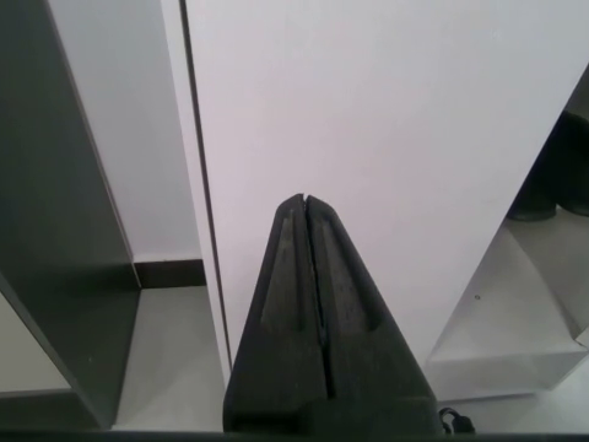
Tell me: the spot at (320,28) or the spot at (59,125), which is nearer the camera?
the spot at (320,28)

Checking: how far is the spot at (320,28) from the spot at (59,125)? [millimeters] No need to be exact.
377 mm

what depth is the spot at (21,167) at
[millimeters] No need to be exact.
379 mm

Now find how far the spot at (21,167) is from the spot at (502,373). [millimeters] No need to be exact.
689 mm

